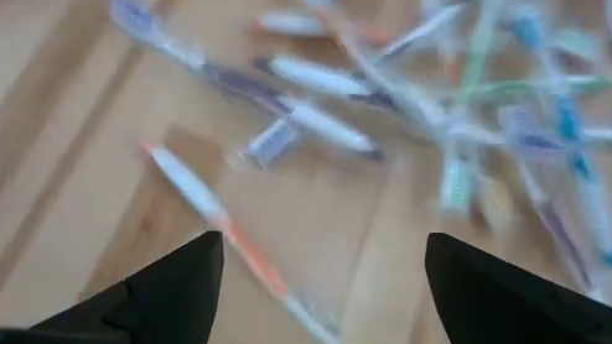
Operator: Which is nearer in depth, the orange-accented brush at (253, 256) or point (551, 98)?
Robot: That's the orange-accented brush at (253, 256).
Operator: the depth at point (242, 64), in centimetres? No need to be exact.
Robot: The camera is 25 centimetres from point (242, 64).
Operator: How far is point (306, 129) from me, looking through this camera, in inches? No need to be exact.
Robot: It's 9 inches away.
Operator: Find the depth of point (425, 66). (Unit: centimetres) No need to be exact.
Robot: Somewhere near 28 centimetres.
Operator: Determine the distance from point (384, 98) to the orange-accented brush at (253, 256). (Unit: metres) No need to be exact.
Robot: That's roughly 0.12 metres.
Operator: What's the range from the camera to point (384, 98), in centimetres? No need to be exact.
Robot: It's about 24 centimetres away.
